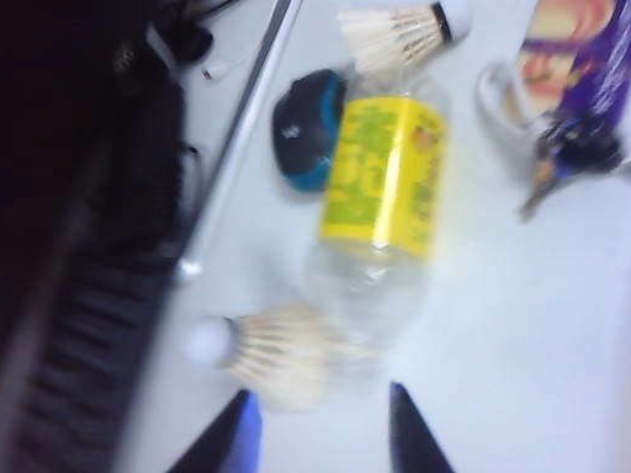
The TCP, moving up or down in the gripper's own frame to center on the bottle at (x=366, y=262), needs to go 3.9 in down.
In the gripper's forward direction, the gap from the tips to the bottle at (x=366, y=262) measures 6.6 in.
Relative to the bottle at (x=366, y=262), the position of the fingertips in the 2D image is lower.
